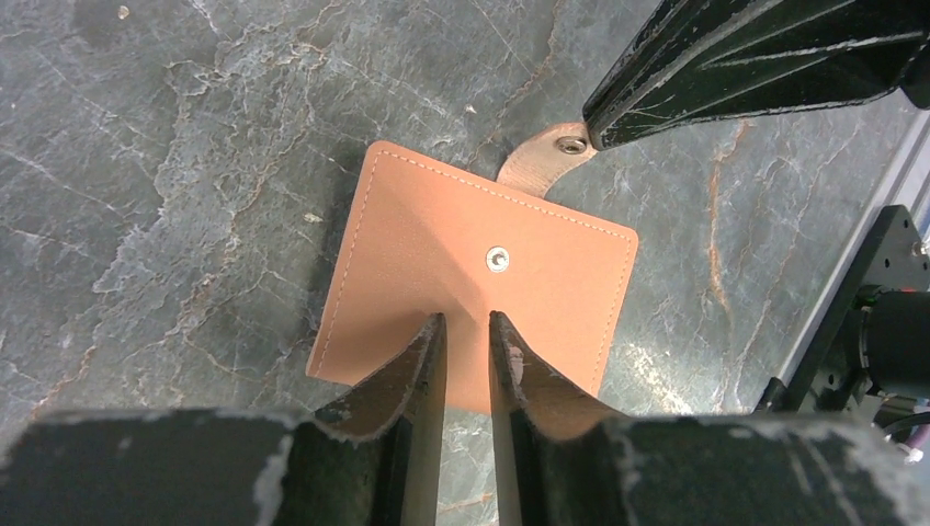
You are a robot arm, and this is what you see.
Distance from the jaw tips to the brown wallet at (463, 249) along the approach axis? -> 22 millimeters
